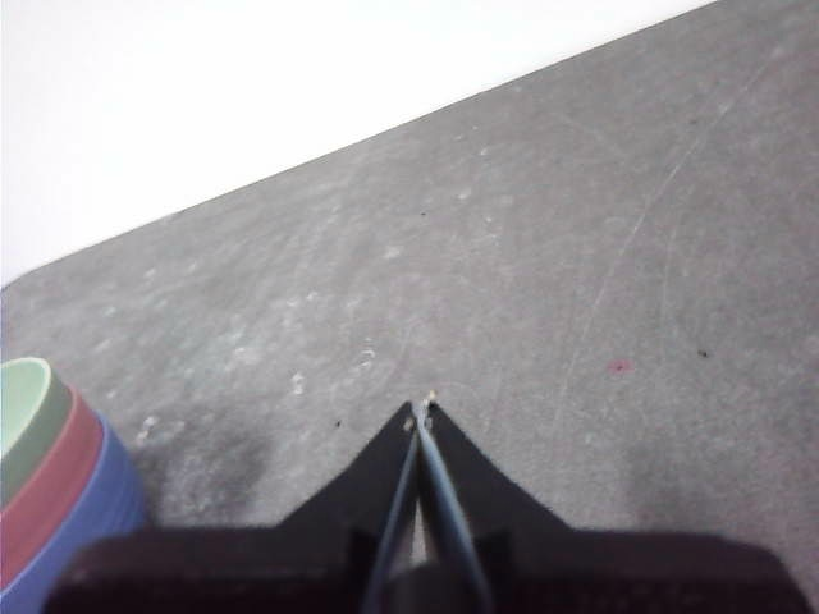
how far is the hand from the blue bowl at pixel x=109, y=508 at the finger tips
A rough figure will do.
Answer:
~20 cm
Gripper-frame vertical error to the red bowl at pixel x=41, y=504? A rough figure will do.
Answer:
down by 9 cm
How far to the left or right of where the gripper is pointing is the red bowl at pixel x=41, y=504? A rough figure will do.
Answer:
left by 15 cm
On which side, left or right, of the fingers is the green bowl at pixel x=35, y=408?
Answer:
left
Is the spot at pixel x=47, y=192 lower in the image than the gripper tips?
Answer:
no
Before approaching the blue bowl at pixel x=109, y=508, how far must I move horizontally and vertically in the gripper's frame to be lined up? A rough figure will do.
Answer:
left by 14 cm; down by 11 cm
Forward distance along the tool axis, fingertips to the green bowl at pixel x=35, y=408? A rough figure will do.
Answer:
~10 cm
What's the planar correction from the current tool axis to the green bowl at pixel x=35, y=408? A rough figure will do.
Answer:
left by 16 cm; down by 6 cm
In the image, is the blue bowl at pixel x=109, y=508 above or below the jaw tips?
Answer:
below
